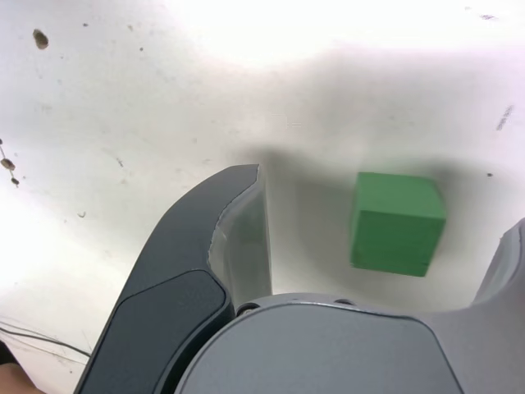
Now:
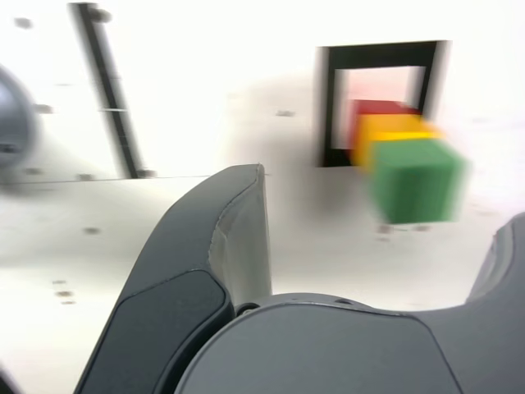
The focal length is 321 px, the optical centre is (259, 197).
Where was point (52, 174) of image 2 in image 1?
out of view
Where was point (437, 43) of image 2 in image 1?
out of view
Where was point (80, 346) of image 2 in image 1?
[35, 255]
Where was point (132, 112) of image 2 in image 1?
out of view
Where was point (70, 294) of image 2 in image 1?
[16, 166]
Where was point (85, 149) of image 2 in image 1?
out of view
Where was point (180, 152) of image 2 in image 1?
out of view
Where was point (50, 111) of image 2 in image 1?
out of view
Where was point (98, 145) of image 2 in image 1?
out of view
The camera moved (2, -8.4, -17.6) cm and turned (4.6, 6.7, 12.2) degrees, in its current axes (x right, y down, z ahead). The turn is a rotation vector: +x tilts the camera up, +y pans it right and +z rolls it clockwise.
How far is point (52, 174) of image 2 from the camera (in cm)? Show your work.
Same point in image 1: out of view, so can't triangulate
Depth ≈ 31.5 cm
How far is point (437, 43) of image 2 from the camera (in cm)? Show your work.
Same point in image 1: out of view, so can't triangulate
Depth ≈ 25.2 cm
